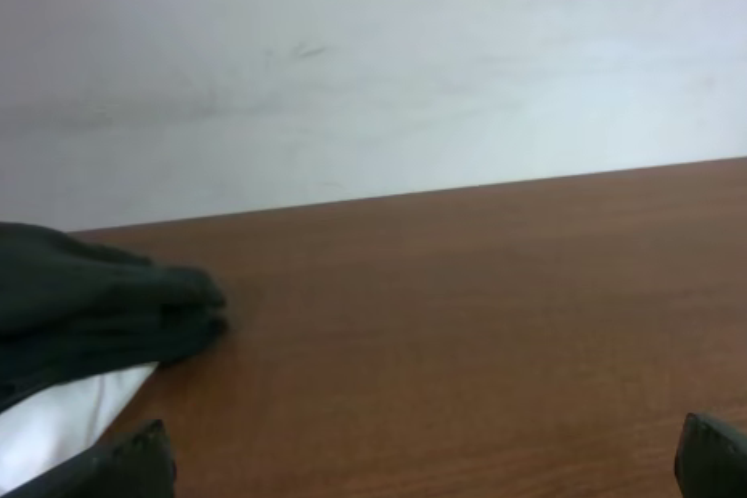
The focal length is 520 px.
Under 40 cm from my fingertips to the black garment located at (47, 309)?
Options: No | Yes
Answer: Yes
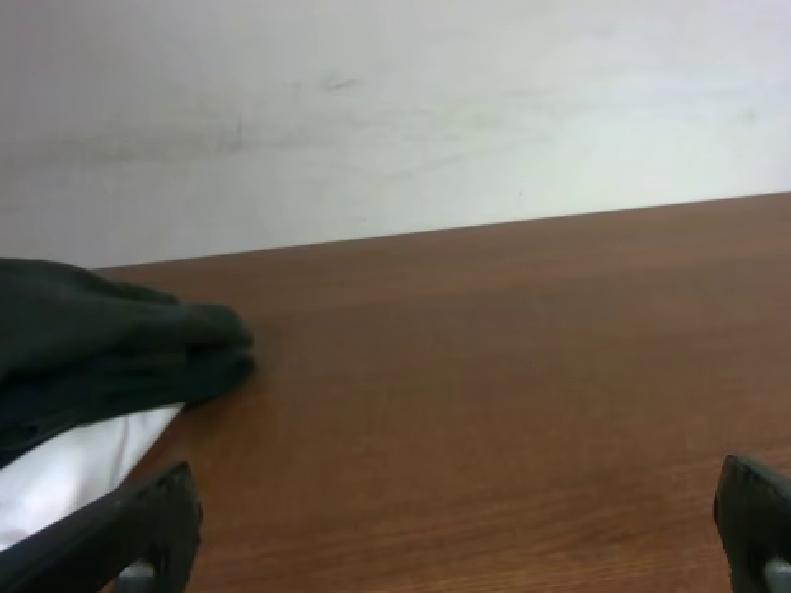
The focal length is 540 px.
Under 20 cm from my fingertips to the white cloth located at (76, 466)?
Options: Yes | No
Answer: No
